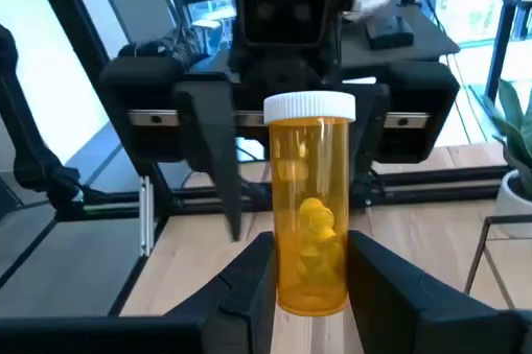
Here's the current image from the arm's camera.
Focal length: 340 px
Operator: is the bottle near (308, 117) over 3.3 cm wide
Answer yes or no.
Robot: no
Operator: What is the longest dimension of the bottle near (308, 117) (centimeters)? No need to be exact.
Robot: 6 cm
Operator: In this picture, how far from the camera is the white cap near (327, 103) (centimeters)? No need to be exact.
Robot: 9 cm
